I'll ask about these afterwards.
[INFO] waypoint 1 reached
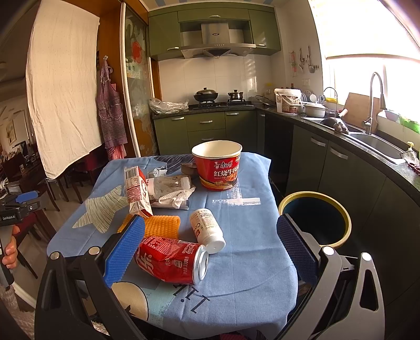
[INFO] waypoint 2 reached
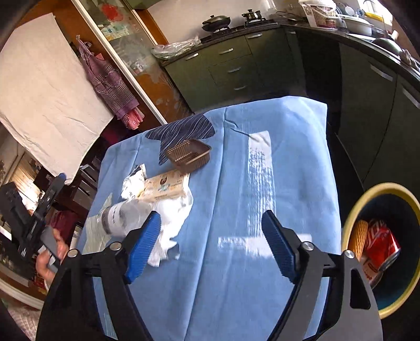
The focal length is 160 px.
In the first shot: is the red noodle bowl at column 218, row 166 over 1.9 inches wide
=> yes
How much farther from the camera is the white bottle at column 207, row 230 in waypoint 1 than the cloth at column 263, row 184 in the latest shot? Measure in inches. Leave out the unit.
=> 1.5
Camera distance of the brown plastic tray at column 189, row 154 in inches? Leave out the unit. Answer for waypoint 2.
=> 11.2
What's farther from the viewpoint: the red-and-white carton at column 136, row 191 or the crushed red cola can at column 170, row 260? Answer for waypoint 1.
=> red-and-white carton
